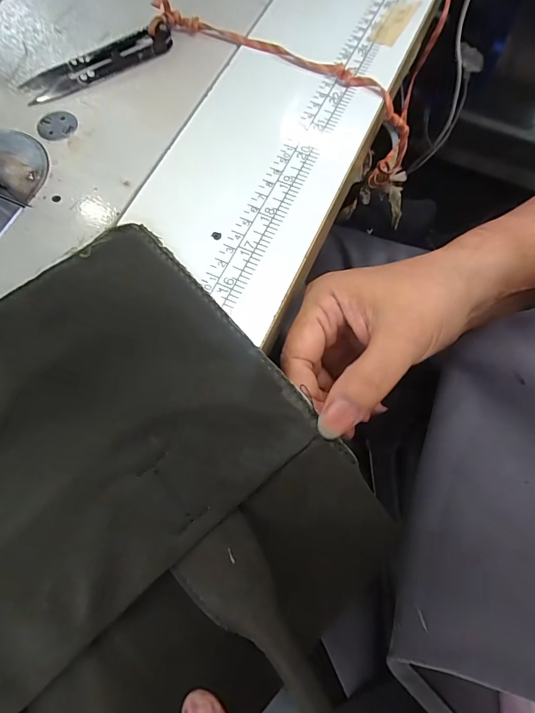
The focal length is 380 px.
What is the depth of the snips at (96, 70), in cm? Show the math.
Edges: (25, 92), (170, 30)
Real size ≈ 10.3 cm
Size in the image = √((170 − 25)² + (92 − 30)²) = 158 px
Distance from the camera = focal length × real size / size in the image = 380 × 10.3 / 158 = 24.8 cm
